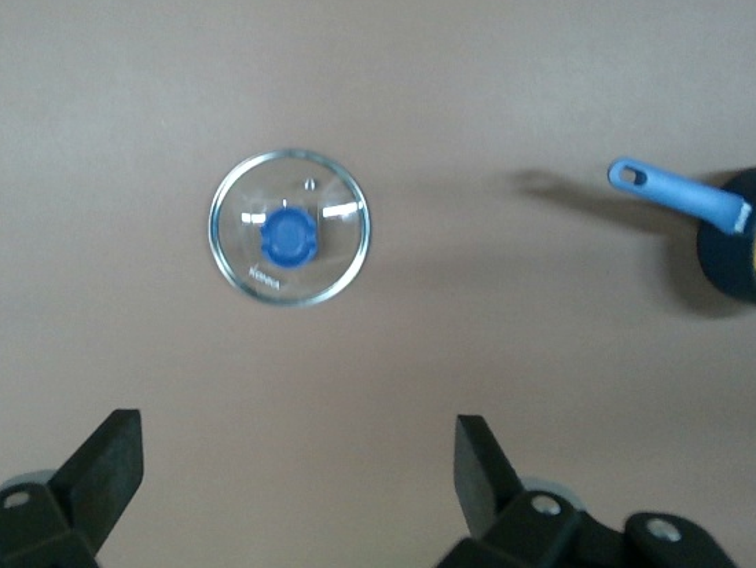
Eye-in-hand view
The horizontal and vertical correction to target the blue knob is 3 centimetres to the left and 5 centimetres up.
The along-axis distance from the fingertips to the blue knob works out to 36 centimetres.
